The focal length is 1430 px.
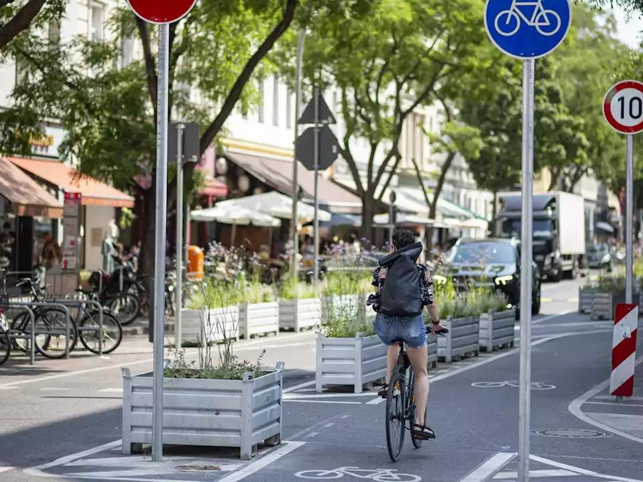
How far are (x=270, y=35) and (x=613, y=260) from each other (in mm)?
36362

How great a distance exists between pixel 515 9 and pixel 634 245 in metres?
70.6

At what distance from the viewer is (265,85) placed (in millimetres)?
51269

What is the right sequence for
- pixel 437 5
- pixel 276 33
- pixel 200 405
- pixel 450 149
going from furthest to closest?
1. pixel 450 149
2. pixel 437 5
3. pixel 276 33
4. pixel 200 405

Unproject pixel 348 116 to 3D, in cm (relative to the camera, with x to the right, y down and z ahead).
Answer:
(85, -388, 4453)

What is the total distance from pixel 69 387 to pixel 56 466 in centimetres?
569

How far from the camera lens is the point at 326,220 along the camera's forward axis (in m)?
43.9

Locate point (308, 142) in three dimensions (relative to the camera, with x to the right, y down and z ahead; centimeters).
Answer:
(-24, -184, 2675)

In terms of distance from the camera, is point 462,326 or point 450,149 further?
point 450,149

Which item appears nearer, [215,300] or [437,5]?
[215,300]

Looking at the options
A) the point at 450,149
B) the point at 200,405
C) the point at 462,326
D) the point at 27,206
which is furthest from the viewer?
the point at 450,149

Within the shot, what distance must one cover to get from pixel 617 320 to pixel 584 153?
176 ft

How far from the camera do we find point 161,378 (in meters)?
9.83

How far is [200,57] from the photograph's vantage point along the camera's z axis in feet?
98.4

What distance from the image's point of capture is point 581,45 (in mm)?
67041

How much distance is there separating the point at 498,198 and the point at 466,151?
5559 mm

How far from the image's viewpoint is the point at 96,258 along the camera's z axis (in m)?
38.7

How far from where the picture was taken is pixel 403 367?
429 inches

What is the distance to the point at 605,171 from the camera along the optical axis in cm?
7813

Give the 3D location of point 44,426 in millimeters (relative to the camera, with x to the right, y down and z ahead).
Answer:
(-2373, 1586, 12357)

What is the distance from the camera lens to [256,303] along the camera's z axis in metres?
24.4

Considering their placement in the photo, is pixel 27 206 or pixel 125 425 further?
pixel 27 206

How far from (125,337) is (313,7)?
7.29 metres
